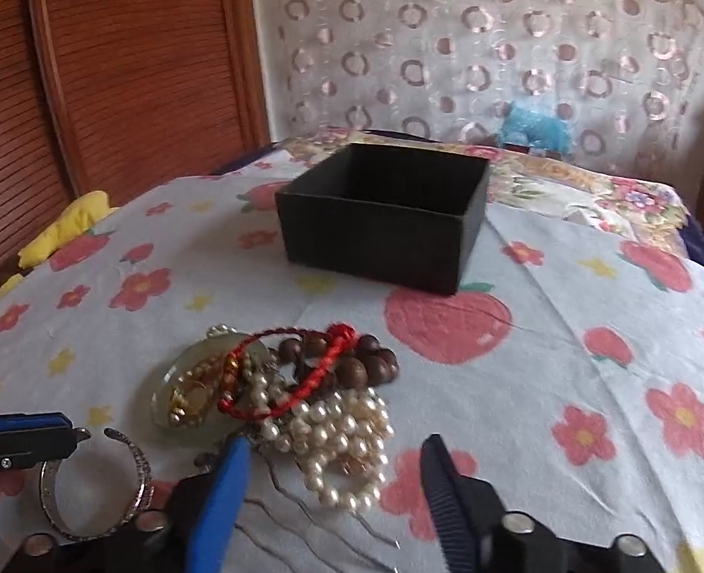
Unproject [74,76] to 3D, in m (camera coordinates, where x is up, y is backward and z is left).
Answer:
(0.523, -0.680, 0.627)

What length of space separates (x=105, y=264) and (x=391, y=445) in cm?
31.2

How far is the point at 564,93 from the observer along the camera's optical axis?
165.2 centimetres

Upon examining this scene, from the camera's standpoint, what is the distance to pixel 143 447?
0.555ft

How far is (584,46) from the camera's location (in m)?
1.452

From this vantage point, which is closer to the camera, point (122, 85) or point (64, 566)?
point (64, 566)

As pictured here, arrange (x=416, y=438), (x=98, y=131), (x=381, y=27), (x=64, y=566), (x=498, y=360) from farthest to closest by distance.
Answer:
(x=381, y=27)
(x=98, y=131)
(x=498, y=360)
(x=416, y=438)
(x=64, y=566)

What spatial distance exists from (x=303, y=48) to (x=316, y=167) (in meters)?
2.124

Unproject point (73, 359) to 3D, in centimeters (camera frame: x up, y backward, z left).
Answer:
(-4.3, -22.5, 19.2)

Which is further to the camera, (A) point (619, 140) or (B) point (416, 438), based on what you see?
(A) point (619, 140)

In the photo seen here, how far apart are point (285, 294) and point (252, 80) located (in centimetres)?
135.0

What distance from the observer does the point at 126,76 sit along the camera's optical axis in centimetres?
82.4

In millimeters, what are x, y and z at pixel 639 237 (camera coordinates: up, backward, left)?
(165, -893, -783)

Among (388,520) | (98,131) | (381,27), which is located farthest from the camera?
(381,27)

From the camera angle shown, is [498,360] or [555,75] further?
[555,75]

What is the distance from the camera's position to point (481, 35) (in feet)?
5.391

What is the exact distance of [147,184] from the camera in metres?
0.990

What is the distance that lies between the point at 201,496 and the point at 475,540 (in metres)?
0.061

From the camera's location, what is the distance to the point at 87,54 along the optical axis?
2.273 ft

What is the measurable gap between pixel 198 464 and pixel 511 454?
0.139 metres

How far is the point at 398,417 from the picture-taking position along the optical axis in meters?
0.180

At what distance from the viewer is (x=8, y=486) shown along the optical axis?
14.2 cm

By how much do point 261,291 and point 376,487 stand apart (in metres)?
0.162
